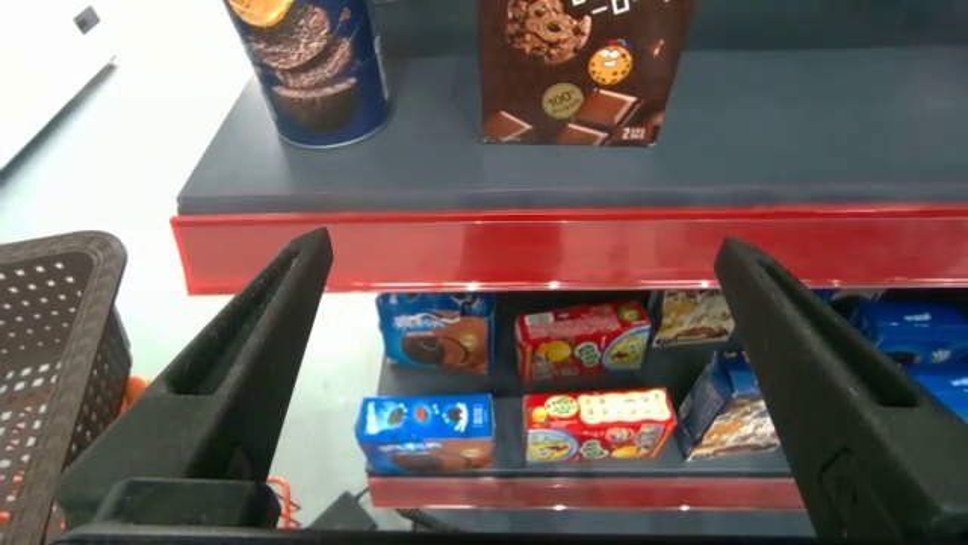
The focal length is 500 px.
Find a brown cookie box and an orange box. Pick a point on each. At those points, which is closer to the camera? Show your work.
Brown cookie box: pixel (566, 97), depth ≈ 22.3 cm
Orange box: pixel (590, 424), depth ≈ 46.1 cm
Compare the depths: 22.3 < 46.1
Closer to the camera: brown cookie box
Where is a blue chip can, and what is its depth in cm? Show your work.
Location: (310, 38)
Edges: (259, 77), (380, 57)
Size in pixels = √((380 - 259)² + (77 - 57)²) = 123 px
Actual size ≈ 5.7 cm
Distance = focal length · actual size / size in pixels = 500 · 5.7 / 123 = 23.2 cm
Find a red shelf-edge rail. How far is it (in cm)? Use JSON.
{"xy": [893, 244], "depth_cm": 22.5}
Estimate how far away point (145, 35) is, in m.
2.000
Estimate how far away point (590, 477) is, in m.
0.504
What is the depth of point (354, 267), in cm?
23.6
